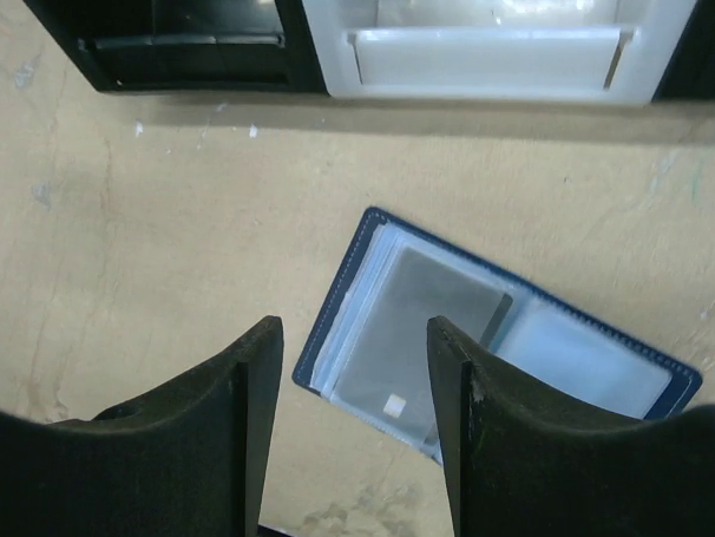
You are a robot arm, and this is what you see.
**Distance of the surface at (247, 113) relative to the surface at (363, 339)? In centimetres, please. Tell me briefly.**
Taking depth into account, the surface at (363, 339) and the surface at (247, 113) are 13.0 cm apart.

**Distance of the surface at (700, 95) relative to the surface at (248, 23)? In centimetres, please. Tell me briefly.**
Taking depth into account, the surface at (248, 23) and the surface at (700, 95) are 19.5 cm apart.

**Distance of the surface at (651, 321) relative to the surface at (557, 349)? In centimetres, please. Tell me briefly.**
Taking depth into account, the surface at (557, 349) and the surface at (651, 321) are 4.1 cm apart.

